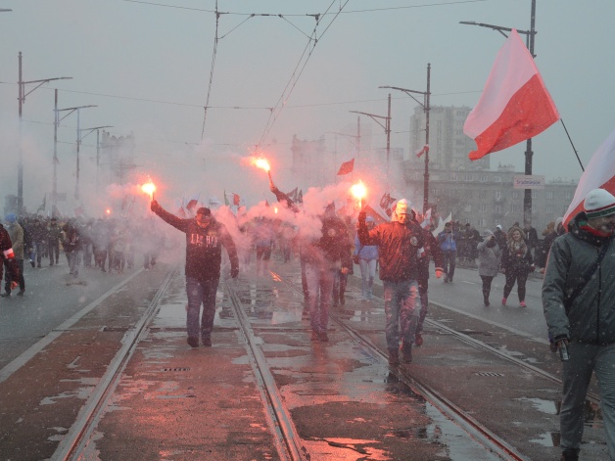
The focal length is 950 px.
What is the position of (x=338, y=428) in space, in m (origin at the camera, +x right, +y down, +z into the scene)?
(0.22, 1.43, 6.90)

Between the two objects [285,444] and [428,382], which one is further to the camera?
[428,382]

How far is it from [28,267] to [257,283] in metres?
12.0

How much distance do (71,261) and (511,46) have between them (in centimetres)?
1729

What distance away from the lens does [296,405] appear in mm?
7712

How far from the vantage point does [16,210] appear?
40486 millimetres

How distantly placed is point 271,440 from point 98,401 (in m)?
1.90

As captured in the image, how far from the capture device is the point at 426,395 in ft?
27.0

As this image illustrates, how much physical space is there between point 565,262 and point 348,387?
3375 millimetres

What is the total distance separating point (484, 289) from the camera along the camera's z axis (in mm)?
18480

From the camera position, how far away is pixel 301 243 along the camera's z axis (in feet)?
42.5

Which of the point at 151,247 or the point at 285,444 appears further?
the point at 151,247

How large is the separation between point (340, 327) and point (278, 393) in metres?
5.40

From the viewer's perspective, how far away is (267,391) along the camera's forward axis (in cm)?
830

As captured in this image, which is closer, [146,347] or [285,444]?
[285,444]

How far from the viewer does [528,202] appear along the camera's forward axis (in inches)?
1242

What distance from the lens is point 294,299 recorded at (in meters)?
18.4

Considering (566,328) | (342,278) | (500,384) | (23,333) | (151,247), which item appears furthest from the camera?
(151,247)

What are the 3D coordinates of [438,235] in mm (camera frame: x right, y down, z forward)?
(3669, 138, 26855)

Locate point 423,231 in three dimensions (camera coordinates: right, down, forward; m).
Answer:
(1.28, 0.01, 10.57)

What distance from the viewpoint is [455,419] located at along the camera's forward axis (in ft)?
23.8

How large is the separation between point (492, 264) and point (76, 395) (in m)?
11.6

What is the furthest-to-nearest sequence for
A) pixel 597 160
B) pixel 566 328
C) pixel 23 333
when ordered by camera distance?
pixel 23 333 → pixel 597 160 → pixel 566 328
